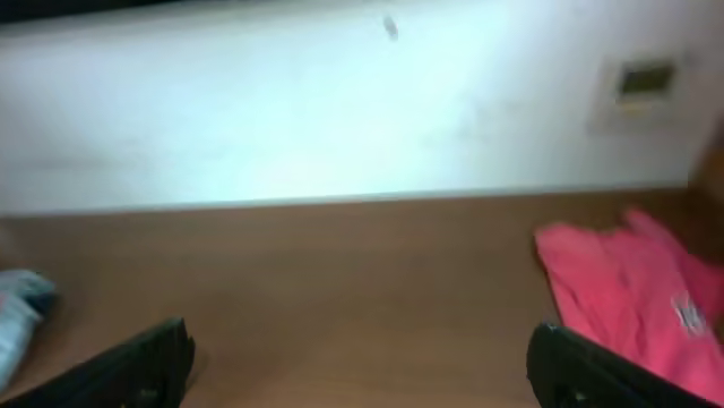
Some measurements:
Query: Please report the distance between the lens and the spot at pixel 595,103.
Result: 0.642 meters
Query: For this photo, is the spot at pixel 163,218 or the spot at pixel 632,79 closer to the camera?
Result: the spot at pixel 632,79
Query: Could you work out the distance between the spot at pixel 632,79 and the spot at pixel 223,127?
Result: 0.739 meters
